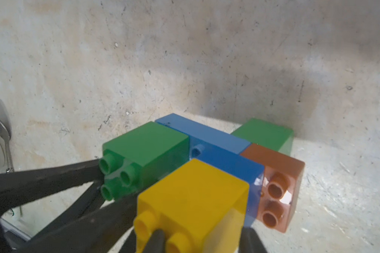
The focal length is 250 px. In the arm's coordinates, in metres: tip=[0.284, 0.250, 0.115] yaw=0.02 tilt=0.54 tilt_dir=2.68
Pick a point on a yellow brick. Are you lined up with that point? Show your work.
Yellow brick: pixel (194, 198)
Where the gripper would land: (209, 234)
Offset right in the image: about -0.007 m
Offset up in the image: about 0.013 m
Image right, in the arm's axes = (cos(yaw), sin(yaw)) = (cos(0.02), sin(0.02)) = (1.000, 0.020)
Image up, in the arm's axes = (-sin(yaw), cos(yaw)) = (-0.020, 1.000)
Move = offset right * image right + offset up * image up = -0.007 * (1.000, 0.020) + 0.013 * (-0.020, 1.000) = (-0.007, 0.013) m
Target = tip + move = (0.284, 0.250) + (-0.007, 0.013) = (0.277, 0.263) m
Length of the move = sqrt((-0.007)^2 + 0.013^2) = 0.015 m
Lined up (within 0.02 m)? 0.015 < 0.02, so yes
